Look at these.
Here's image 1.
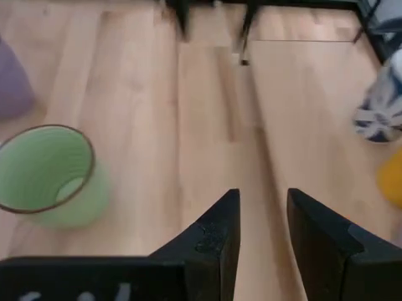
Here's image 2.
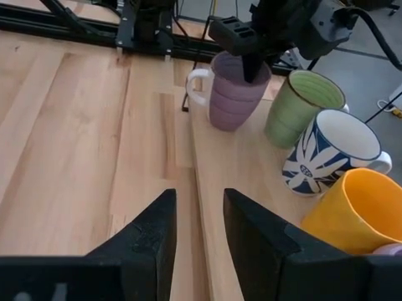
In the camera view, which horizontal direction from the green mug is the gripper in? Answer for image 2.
left
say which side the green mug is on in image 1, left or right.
left
